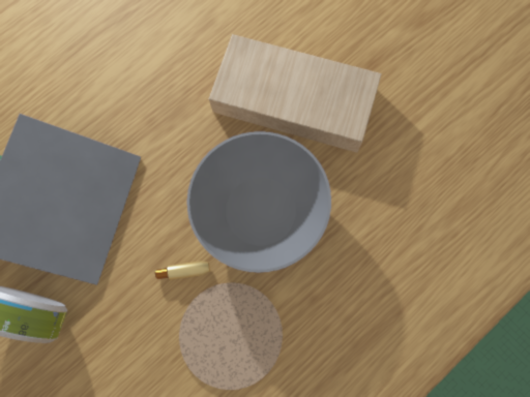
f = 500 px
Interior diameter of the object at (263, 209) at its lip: 13 cm
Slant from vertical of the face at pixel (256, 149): 29 deg
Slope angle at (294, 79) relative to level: 0 deg
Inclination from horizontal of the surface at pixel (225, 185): 45 deg
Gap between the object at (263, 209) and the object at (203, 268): 2 cm
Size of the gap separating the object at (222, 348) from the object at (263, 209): 3 cm
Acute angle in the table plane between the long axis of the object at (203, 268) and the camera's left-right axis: 8 deg
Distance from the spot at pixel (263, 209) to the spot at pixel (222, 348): 15 cm
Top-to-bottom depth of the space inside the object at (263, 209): 5 cm
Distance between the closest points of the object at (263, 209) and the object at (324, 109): 3 cm
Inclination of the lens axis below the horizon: 76 deg
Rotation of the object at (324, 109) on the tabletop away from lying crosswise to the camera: 17 deg
